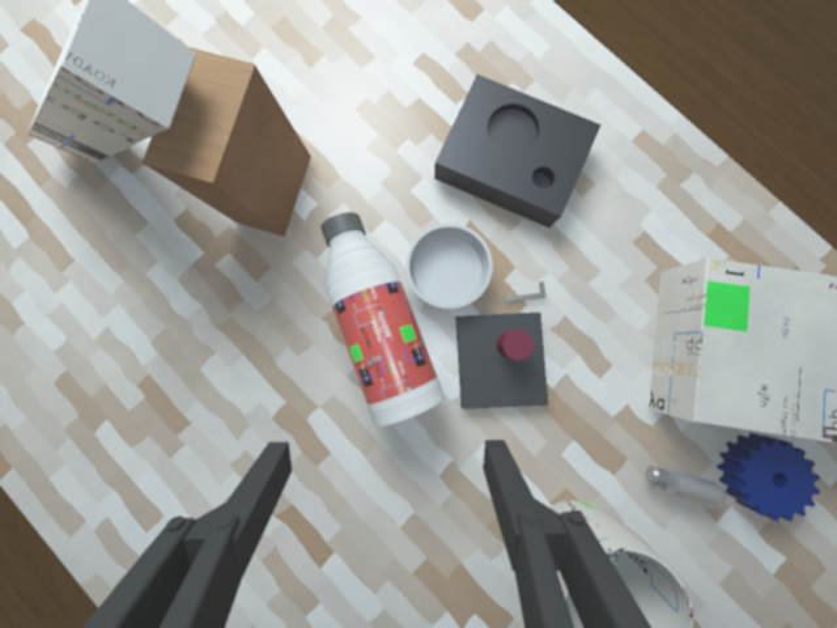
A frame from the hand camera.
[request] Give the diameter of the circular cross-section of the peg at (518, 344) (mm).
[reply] 21
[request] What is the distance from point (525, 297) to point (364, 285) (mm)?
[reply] 127
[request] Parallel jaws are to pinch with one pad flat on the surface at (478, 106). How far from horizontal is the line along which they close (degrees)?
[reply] 90
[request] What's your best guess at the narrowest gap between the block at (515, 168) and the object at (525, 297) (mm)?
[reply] 44
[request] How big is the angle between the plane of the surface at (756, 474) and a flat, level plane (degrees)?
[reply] 0
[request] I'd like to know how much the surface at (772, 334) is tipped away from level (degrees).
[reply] 0
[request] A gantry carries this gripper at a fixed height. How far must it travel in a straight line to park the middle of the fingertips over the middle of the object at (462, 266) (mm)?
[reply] 112
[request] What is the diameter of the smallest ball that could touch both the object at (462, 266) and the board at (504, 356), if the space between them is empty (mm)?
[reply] 7
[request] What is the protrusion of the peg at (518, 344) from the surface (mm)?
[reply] 22
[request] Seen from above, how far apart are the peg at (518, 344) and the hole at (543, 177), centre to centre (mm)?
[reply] 125
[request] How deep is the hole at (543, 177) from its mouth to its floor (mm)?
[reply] 10
